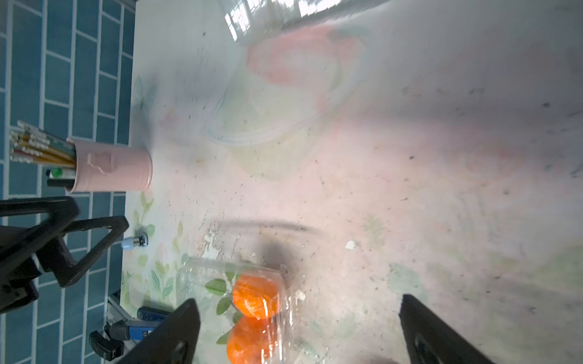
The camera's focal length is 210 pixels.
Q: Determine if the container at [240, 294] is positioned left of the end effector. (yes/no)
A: Yes
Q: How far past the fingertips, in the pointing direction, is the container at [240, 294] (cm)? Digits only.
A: 9.8
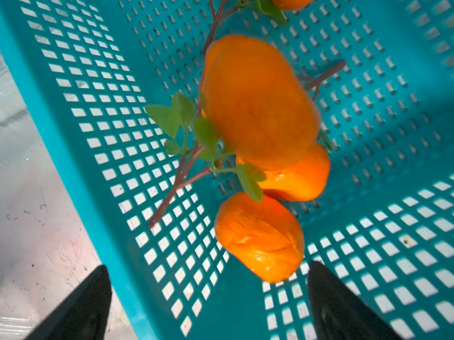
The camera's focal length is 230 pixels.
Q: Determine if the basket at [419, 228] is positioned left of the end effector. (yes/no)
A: No
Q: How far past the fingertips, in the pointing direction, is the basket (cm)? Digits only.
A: 4.7
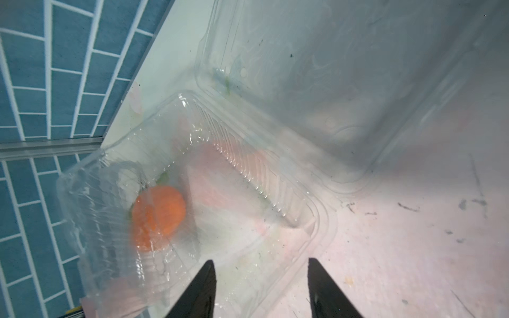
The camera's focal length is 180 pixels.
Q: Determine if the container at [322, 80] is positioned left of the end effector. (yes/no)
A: No
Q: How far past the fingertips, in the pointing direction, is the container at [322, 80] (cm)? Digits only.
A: 7.5
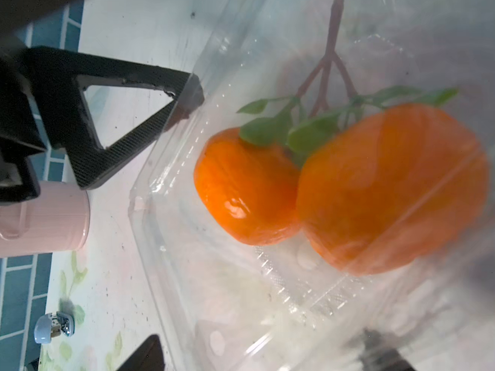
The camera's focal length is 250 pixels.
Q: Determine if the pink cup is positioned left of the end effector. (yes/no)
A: Yes
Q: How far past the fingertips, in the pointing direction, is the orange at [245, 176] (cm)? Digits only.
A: 4.8
